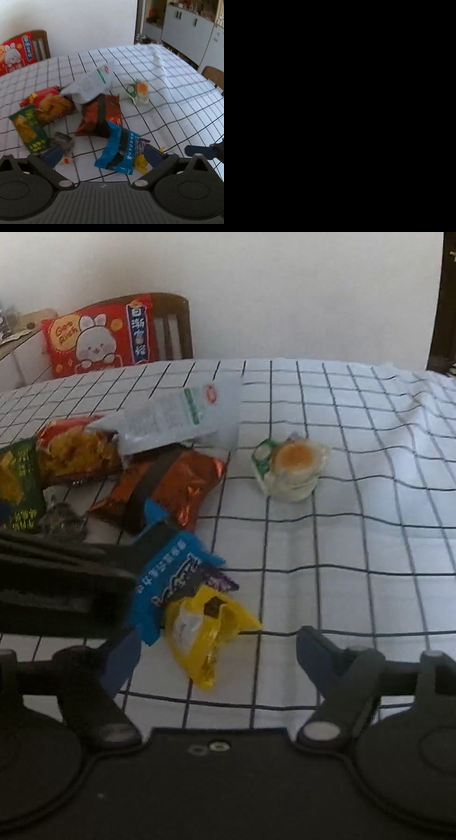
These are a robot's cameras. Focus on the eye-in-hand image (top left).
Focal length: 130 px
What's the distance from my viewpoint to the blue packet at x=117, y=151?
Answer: Depth: 7.1 in.
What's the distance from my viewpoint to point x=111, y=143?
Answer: Depth: 7.6 in.
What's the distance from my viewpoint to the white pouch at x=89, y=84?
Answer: Depth: 8.8 in.
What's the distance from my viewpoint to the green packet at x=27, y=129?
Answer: Depth: 7.1 in.
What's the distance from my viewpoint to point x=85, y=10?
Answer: Depth: 30.0 in.
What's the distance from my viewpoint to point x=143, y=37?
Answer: Depth: 91.8 in.
